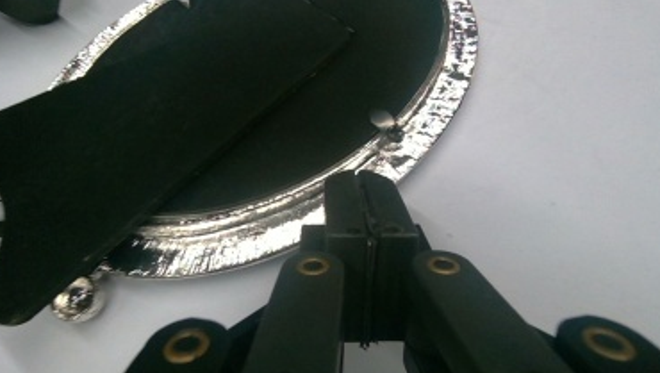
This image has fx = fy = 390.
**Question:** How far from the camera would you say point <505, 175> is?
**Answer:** 12.4 cm.

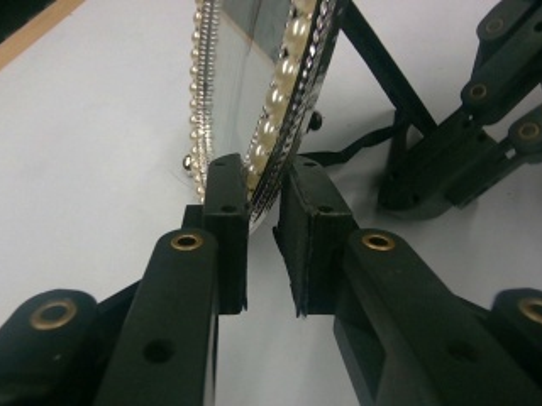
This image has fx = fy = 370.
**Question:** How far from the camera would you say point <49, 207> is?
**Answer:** 20.3 cm.

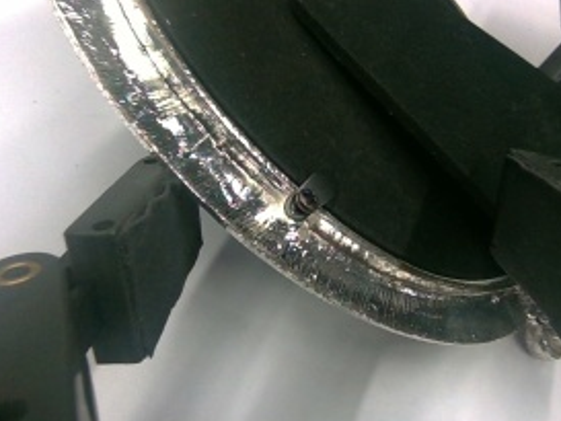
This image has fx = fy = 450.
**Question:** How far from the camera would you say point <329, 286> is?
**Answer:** 8.8 cm.

